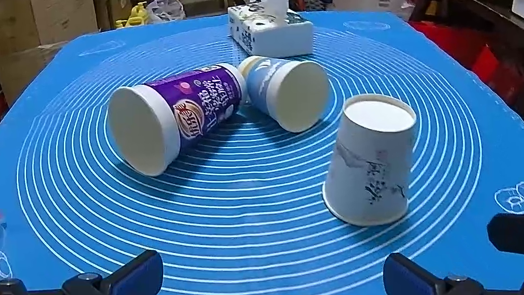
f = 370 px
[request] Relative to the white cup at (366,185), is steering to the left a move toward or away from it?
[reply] Away from
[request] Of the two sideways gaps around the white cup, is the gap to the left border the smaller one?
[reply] No
